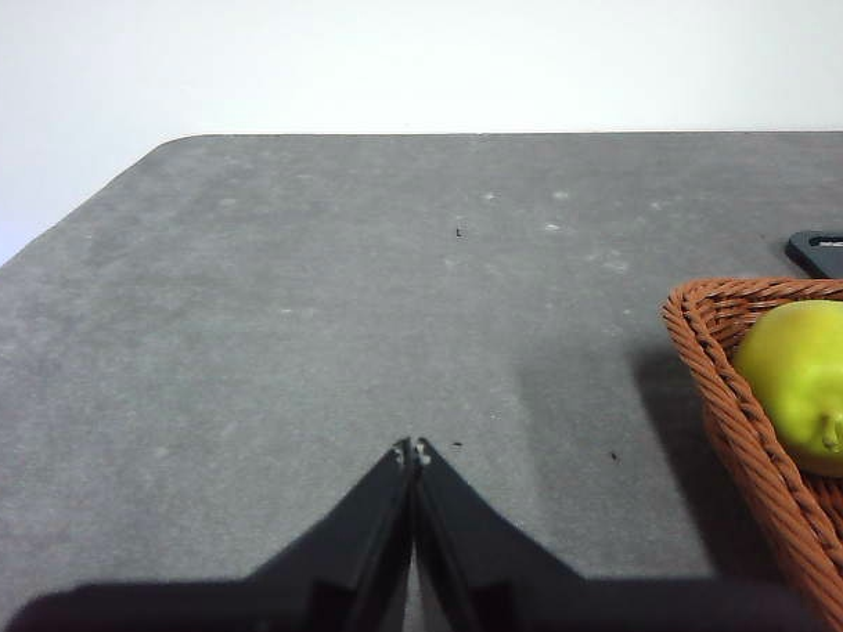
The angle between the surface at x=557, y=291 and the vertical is 90°.
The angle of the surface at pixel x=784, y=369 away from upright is 31°.
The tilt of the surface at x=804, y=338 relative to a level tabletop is 37°.
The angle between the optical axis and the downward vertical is 58°.
